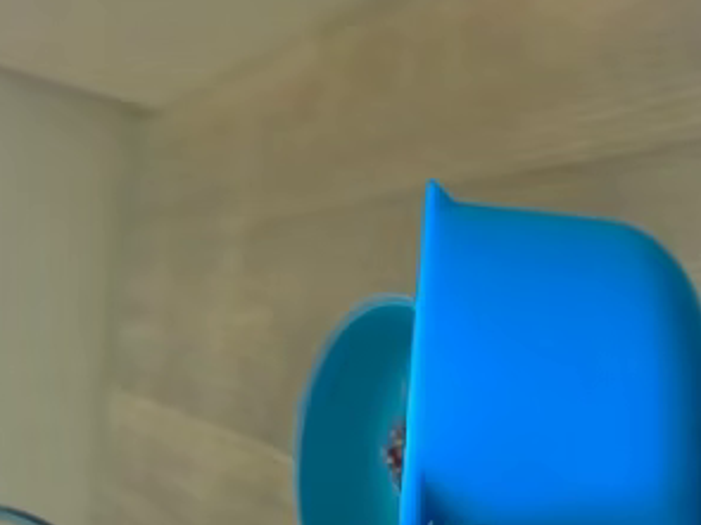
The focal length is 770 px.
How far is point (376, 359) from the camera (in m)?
0.43
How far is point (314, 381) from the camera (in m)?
0.43
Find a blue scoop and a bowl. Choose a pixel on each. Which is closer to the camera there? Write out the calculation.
Blue scoop: pixel (564, 383), depth ~ 10.0 cm
Bowl: pixel (355, 397), depth ~ 43.9 cm
Compare the depths: 10.0 < 43.9
Closer: blue scoop
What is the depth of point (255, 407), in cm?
69.7
